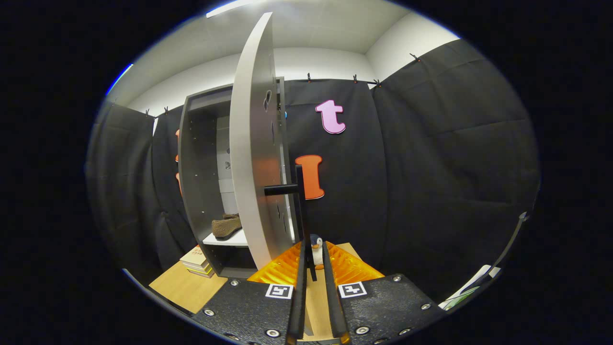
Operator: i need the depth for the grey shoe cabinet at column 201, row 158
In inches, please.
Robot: approx. 20.9 inches
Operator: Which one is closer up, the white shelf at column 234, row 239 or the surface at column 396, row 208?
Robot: the white shelf at column 234, row 239
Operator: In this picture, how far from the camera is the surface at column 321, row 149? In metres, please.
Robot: approx. 1.017 metres
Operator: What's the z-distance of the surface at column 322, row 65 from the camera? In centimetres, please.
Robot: approx. 107.8 centimetres
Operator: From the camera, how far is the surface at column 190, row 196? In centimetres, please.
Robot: approx. 43.0 centimetres
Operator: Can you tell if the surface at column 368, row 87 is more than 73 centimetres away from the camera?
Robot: yes
